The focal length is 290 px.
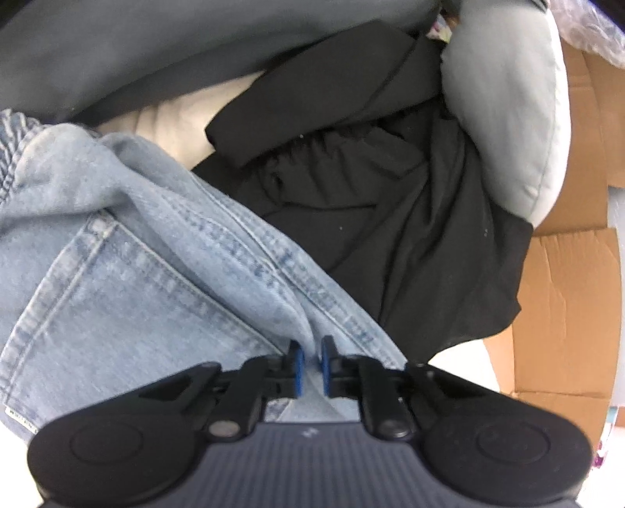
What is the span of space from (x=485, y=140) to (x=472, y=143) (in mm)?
12

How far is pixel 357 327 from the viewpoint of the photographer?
0.144 meters

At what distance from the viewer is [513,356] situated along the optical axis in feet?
1.347

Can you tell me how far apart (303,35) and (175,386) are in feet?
0.548

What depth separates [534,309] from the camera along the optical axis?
1.119ft

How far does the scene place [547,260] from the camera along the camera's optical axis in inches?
11.76

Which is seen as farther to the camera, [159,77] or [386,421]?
[159,77]

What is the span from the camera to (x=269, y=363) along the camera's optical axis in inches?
3.86

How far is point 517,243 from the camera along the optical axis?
0.530ft

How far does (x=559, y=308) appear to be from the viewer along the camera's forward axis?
0.304 meters

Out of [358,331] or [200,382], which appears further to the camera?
[358,331]

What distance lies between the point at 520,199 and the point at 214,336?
0.195 m

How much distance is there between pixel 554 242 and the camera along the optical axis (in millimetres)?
279

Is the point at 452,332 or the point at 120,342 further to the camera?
the point at 452,332

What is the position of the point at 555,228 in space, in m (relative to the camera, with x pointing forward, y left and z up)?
(0.270, -0.308, 0.054)

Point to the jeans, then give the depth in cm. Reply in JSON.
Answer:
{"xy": [129, 281], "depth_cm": 12.7}

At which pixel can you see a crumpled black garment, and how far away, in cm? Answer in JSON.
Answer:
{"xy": [390, 219], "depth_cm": 15.3}

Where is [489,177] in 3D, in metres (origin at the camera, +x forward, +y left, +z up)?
(0.151, -0.111, 0.058)

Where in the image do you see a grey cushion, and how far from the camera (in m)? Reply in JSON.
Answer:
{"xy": [511, 117], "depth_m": 0.113}

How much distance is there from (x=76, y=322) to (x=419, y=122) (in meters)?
0.224
